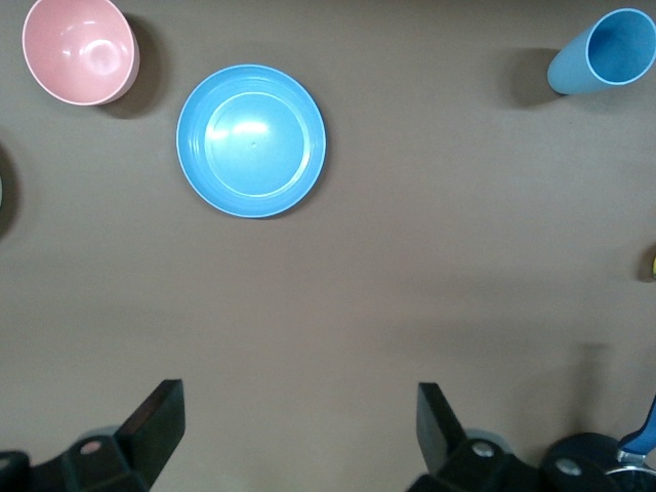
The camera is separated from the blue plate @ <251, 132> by 0.542 metres.
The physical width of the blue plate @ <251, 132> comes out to 0.198 metres.
